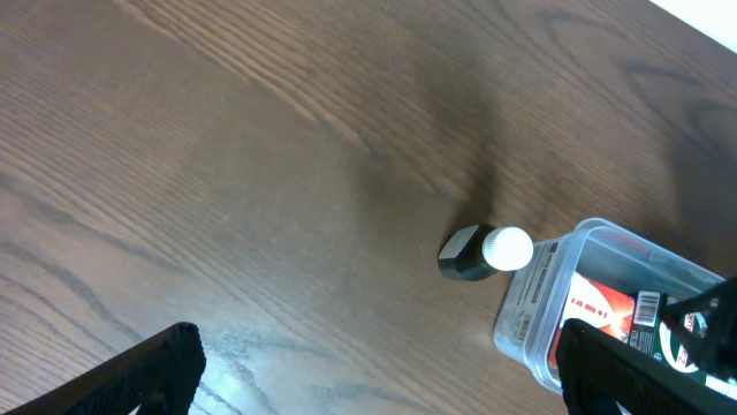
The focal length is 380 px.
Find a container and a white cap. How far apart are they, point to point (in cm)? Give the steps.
Container: pixel (602, 253), depth ≈ 31.9 cm
White cap: pixel (508, 242), depth ≈ 25.7 cm
Offset in the image plane ≈ 10.6 cm
Depth offset = 31.9 − 25.7 = 6.2 cm
Straight-line distance = √(offset in the image plane² + depth offset²) = √(10.6² + 6.2²) = 12.3 cm
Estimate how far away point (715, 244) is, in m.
0.41
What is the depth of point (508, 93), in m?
0.41
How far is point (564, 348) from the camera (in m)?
0.09
